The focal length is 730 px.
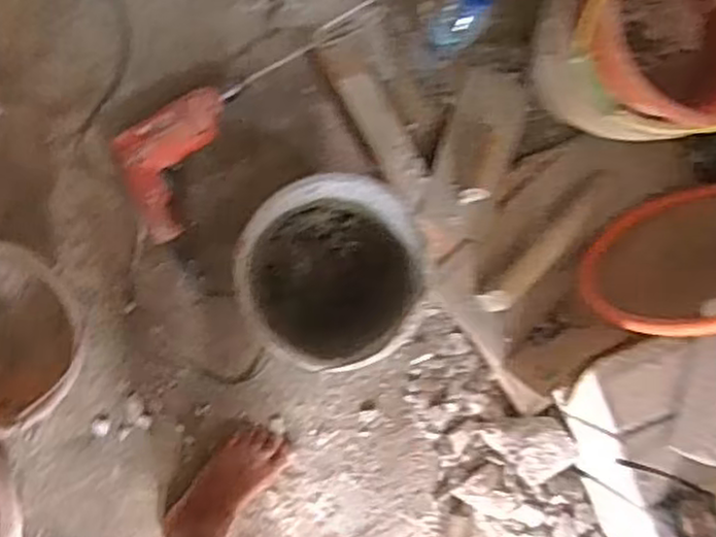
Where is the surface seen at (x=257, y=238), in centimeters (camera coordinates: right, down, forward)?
(-14.1, -4.0, 98.0)

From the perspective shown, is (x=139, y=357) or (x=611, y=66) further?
(x=139, y=357)

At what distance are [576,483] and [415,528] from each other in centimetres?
25.9

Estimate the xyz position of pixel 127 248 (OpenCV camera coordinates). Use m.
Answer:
(-0.350, -0.029, 1.060)

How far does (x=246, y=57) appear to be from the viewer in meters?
1.115

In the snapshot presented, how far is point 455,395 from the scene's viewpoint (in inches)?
46.19

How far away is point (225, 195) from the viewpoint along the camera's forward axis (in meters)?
1.107

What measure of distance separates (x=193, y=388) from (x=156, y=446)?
105mm

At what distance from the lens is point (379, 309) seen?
1.159 meters

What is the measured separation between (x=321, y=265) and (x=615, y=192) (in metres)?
0.459

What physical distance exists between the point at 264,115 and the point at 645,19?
0.541 m

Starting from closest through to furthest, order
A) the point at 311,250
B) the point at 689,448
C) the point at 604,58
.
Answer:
the point at 604,58
the point at 689,448
the point at 311,250

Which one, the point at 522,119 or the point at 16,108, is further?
the point at 522,119

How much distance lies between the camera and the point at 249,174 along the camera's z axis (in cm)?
111.9

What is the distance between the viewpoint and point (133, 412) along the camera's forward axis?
1.075 m

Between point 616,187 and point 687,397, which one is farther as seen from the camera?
point 616,187

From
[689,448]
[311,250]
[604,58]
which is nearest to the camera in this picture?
[604,58]

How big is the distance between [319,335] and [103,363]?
0.338 m

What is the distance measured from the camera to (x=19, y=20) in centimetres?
103.4

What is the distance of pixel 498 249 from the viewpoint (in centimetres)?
113.1

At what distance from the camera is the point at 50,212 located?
40.99 inches

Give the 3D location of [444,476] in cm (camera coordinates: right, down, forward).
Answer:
(12.8, 32.8, 117.6)

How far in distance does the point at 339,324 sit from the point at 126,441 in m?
0.378
